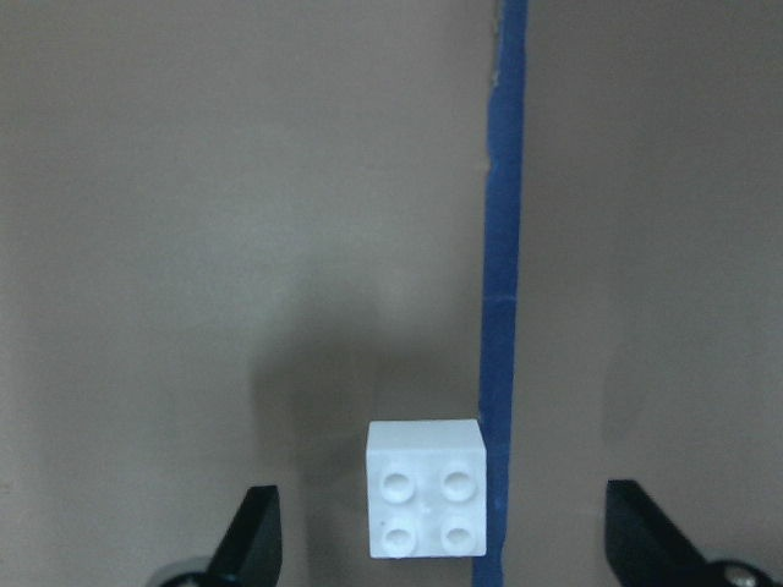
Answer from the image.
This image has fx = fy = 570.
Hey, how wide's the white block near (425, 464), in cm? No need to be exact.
about 3 centimeters
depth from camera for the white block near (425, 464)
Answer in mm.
about 150 millimeters
